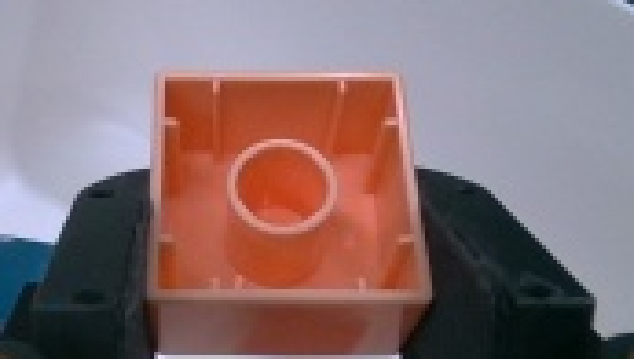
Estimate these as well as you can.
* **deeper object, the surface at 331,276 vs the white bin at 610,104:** the white bin at 610,104
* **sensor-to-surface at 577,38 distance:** 0.204 m
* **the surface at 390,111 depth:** 0.102 m
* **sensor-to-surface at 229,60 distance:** 0.274 m
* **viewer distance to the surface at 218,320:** 0.087 m
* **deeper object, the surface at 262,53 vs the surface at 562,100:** the surface at 262,53
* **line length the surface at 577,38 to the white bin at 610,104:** 0.019 m
